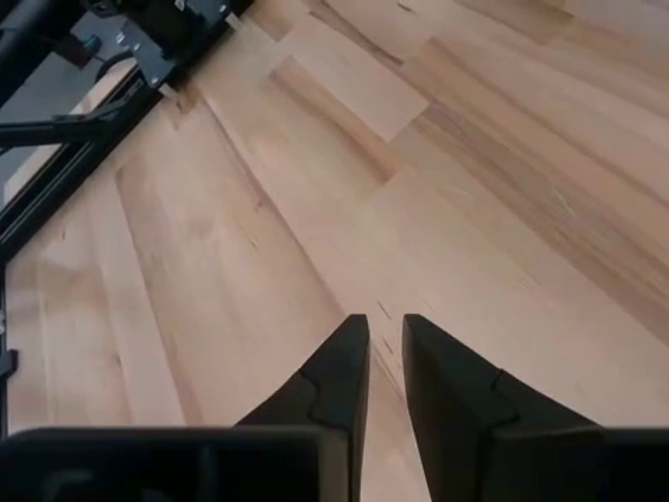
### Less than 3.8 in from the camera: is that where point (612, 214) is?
nope

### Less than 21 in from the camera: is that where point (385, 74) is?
yep

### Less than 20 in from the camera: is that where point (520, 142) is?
yep

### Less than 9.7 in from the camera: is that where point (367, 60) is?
nope

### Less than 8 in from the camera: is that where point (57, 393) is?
nope

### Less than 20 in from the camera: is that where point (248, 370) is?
yep

